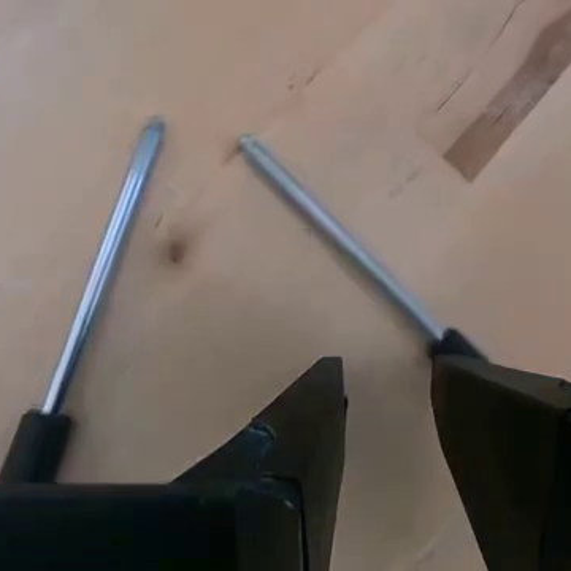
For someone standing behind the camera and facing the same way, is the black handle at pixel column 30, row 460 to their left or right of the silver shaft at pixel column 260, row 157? Left
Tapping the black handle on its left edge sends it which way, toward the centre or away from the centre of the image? Toward the centre
